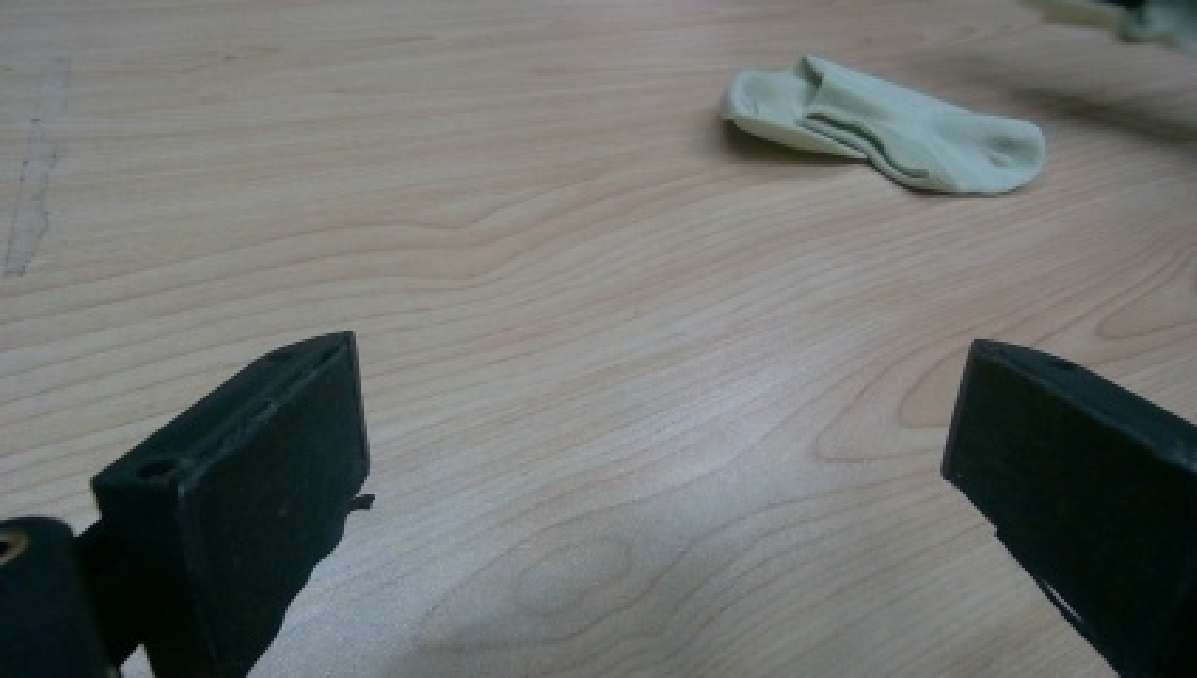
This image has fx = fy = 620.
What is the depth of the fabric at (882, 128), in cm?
26.1
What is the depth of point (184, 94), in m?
0.252
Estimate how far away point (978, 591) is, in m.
0.128
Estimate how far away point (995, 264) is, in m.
0.214
